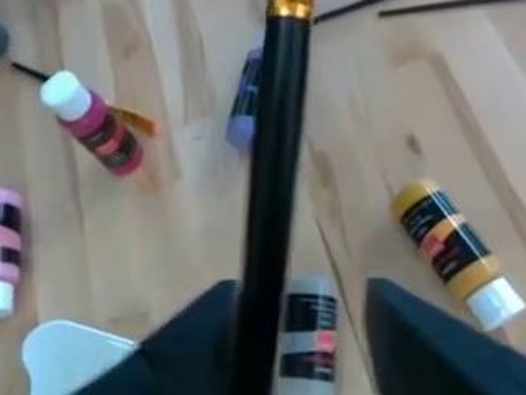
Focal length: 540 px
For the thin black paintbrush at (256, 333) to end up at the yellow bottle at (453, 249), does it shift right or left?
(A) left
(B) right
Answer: (B)
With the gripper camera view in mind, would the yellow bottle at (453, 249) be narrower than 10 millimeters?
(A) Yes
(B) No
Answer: (B)
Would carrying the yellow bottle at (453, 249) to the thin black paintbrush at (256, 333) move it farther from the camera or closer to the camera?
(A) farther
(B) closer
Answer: (B)
